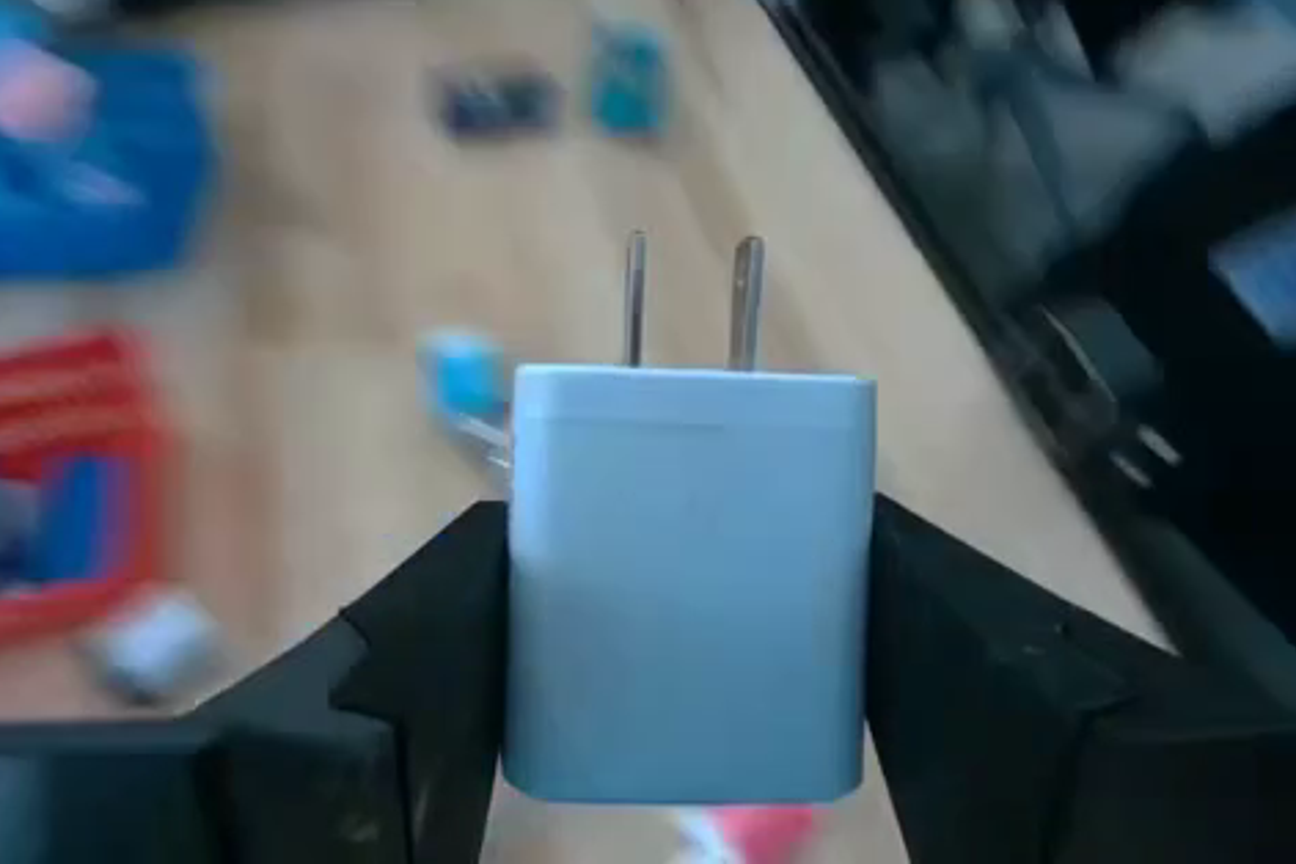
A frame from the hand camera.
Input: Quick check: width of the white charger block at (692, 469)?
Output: 3.6 centimetres.
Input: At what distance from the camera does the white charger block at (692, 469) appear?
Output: 8.9 centimetres.
